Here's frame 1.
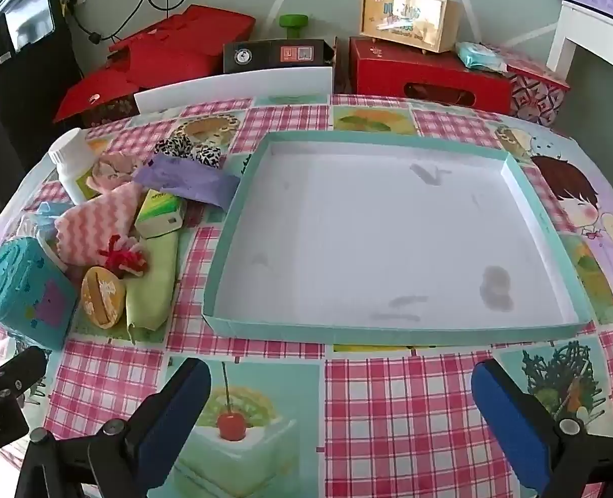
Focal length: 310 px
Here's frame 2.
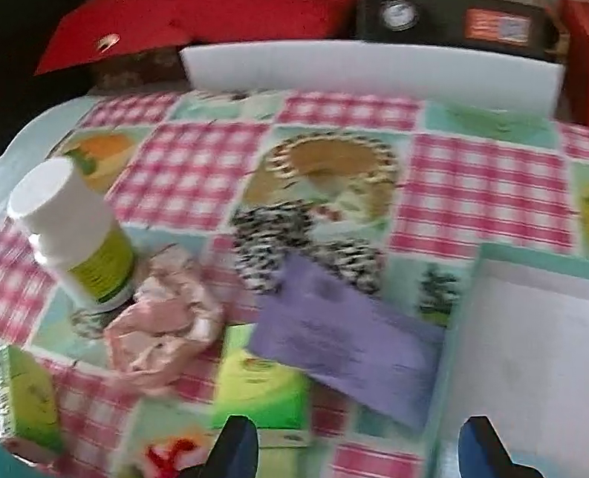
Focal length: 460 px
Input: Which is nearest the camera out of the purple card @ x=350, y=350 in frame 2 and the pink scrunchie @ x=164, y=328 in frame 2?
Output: purple card
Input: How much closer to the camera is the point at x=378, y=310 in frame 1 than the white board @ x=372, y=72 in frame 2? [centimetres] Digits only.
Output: 21
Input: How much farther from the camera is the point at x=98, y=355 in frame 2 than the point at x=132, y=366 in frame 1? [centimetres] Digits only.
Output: 7
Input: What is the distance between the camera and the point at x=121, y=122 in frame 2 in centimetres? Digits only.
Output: 45
